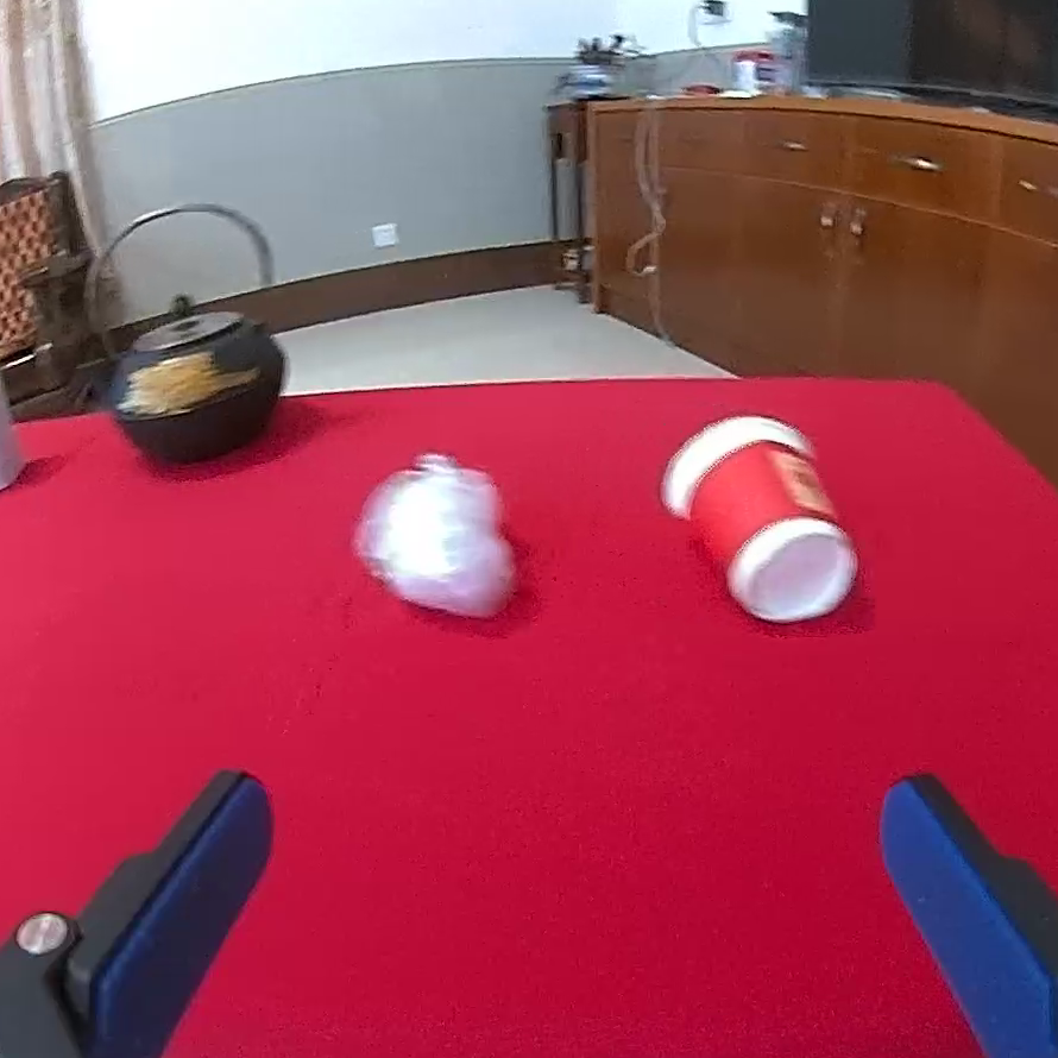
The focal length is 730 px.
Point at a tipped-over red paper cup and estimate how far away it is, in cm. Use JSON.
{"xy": [761, 517], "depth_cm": 30.0}
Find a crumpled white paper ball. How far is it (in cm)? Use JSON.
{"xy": [439, 539], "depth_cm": 31.8}
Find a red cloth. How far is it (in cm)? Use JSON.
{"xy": [470, 772], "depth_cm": 25.7}
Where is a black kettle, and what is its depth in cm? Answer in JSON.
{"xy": [199, 395], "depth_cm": 45.8}
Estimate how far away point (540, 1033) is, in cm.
17.4
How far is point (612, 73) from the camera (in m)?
2.243
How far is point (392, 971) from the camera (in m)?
0.191
